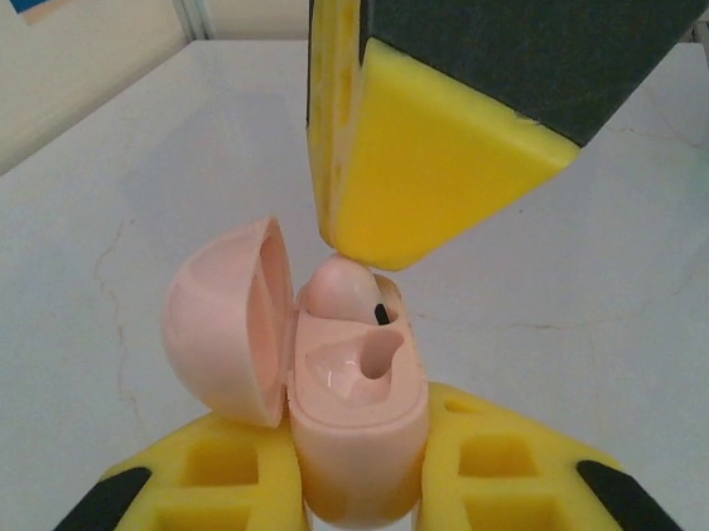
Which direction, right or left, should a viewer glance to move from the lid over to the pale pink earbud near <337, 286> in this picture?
right
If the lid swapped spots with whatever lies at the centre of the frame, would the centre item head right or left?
left
